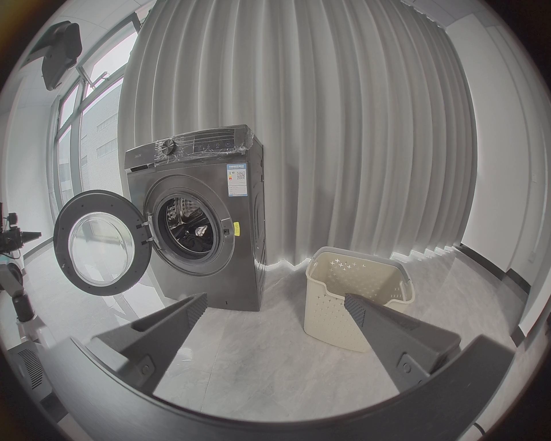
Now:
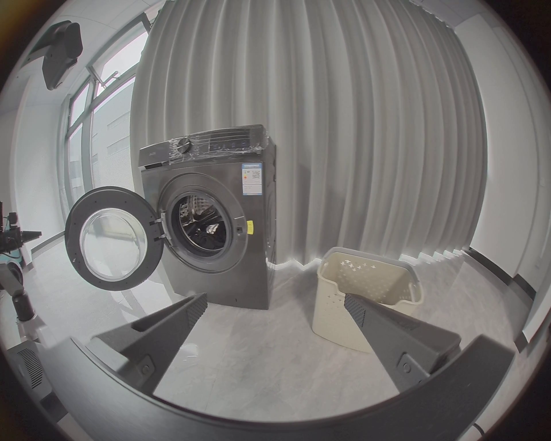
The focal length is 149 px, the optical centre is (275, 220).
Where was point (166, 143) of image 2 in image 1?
[152, 145]
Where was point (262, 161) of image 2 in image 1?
[246, 161]
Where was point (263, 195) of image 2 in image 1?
[248, 196]
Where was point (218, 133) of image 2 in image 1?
[203, 133]
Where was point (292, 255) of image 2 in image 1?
[283, 256]
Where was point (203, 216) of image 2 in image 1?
[191, 218]
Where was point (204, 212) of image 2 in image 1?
[192, 214]
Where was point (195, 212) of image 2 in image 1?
[183, 214]
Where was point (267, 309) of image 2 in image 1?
[258, 311]
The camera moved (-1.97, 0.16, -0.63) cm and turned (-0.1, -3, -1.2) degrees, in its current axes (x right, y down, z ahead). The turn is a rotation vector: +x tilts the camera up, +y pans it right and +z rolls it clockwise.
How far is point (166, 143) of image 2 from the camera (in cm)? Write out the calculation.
Match in image 1: (152, 145)
Lens distortion: too large to triangulate
Depth: about 47.6 cm
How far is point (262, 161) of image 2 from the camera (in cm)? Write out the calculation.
Match in image 1: (246, 161)
Lens distortion: small
Without the rotation = (246, 161) rotated by (0.1, 3, 1.2) degrees = (255, 161)
Disparity in x = 255 - 262 = -7 px, too small to triangulate
Depth: about 47.3 cm
